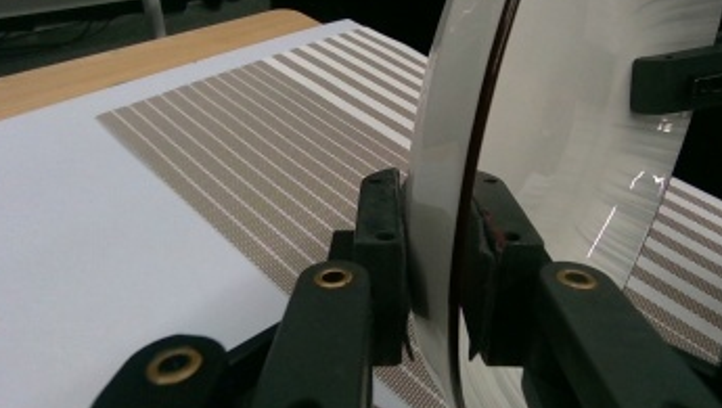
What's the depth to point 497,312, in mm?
I'd estimate 76 mm.
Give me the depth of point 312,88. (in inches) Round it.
The depth is 16 in.
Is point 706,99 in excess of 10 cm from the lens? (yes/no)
yes
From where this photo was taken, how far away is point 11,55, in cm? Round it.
It's roughly 140 cm from the lens.
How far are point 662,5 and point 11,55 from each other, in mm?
The distance is about 1737 mm.
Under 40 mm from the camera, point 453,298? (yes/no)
no
